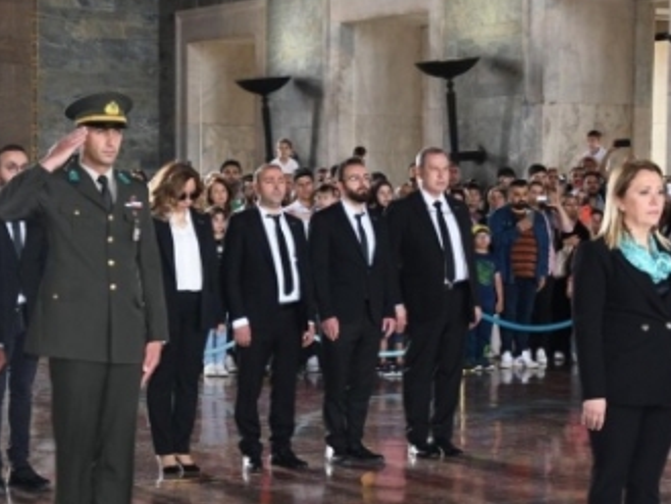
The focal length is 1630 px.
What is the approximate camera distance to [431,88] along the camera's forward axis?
19.3m

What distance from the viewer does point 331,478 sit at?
8675 millimetres

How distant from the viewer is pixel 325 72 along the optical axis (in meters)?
20.7

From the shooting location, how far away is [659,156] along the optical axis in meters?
26.1

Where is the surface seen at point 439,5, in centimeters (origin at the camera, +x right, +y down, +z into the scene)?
(119, -283, 1880)

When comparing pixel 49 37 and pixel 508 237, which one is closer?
pixel 508 237

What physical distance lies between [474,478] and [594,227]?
6252mm

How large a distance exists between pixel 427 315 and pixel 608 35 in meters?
9.17

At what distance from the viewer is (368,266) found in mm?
9269

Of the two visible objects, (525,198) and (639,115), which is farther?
(639,115)

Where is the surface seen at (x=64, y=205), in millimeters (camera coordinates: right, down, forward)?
(-1007, -174, 6026)

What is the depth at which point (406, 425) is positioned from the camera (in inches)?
388

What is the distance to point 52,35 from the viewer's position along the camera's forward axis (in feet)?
74.1

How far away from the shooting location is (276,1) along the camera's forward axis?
844 inches

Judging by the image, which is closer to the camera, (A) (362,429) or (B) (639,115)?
(A) (362,429)

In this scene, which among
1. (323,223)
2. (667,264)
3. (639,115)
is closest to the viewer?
(667,264)

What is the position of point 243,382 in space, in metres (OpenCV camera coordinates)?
(-0.52, 0.74, 9.17)

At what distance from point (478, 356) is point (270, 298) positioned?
17.9ft

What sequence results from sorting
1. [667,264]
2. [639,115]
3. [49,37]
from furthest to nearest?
[49,37]
[639,115]
[667,264]

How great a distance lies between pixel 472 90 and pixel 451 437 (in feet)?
30.5

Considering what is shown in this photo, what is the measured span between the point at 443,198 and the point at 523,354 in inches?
201

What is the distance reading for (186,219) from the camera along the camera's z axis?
868cm

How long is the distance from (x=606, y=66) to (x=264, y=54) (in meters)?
5.55
